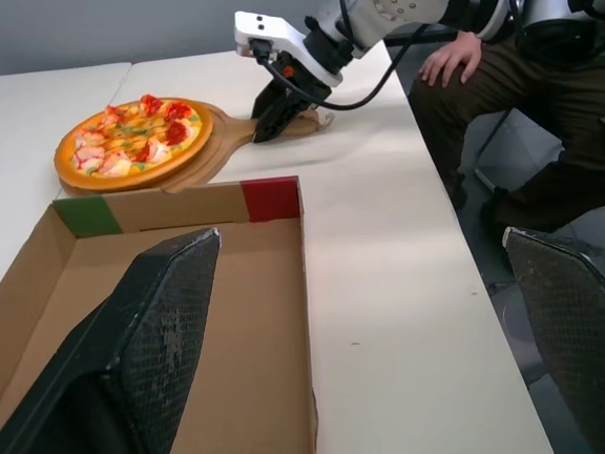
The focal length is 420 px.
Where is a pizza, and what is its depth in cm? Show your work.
Position in the image: (134, 139)
Endpoints: (56, 163), (210, 119)
Apparent size = √((210 − 56)² + (163 − 119)²) = 160 px
Actual size ≈ 15.3 cm
Depth = focal length × actual size ÷ apparent size = 420 × 15.3 ÷ 160 = 40.2 cm
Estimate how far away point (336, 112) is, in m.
0.484
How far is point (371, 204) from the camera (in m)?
0.377
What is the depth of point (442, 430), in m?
0.244
